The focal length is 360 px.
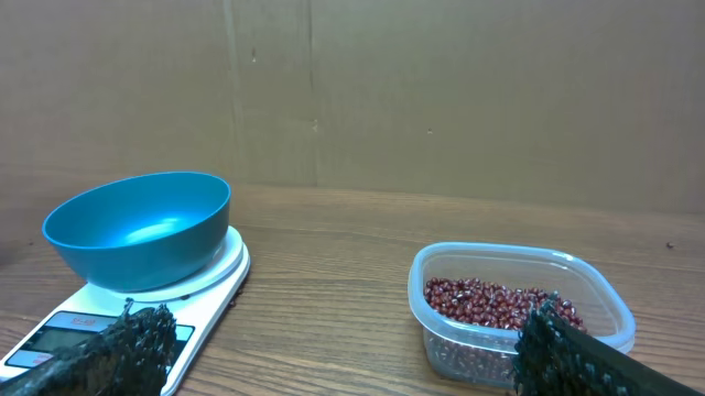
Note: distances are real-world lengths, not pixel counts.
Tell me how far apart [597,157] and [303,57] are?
480mm

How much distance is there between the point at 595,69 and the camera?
49.5cm

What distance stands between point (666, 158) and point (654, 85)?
11.4 cm

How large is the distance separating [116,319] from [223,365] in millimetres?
111

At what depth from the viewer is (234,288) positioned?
0.369 metres

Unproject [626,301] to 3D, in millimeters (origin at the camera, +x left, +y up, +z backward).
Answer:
(-292, -112, -373)

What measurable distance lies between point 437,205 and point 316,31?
1.095 ft

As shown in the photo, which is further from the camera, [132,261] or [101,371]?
[132,261]

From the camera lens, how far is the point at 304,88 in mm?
587

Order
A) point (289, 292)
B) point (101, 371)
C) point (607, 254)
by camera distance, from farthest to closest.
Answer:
1. point (607, 254)
2. point (289, 292)
3. point (101, 371)

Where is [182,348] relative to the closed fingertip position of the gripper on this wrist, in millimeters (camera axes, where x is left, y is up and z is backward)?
(140, -93, -203)

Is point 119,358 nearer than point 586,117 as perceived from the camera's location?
Yes

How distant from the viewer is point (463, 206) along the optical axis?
0.581 meters

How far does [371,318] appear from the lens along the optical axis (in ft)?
1.166

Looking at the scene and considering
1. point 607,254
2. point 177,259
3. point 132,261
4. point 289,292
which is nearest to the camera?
point 132,261

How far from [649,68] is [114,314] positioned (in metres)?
0.704

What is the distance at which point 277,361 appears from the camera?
309 mm

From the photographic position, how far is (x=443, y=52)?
1.721 feet

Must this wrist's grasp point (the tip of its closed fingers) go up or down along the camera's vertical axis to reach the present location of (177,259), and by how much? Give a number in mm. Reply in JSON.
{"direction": "down", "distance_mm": 22}

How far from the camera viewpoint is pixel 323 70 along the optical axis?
0.570 meters

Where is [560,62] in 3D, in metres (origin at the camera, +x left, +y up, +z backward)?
(-0.297, 0.189, -0.500)

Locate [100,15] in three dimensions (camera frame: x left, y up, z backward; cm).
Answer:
(42.4, 30.8, -60.4)

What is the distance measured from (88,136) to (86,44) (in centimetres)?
17.9

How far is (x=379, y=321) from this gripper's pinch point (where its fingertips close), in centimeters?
27.2

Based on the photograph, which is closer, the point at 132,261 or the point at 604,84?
the point at 132,261

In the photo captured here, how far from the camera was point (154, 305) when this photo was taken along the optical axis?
339mm

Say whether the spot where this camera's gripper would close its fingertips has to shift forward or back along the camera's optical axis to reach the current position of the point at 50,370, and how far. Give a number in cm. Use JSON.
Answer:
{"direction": "back", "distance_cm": 3.5}
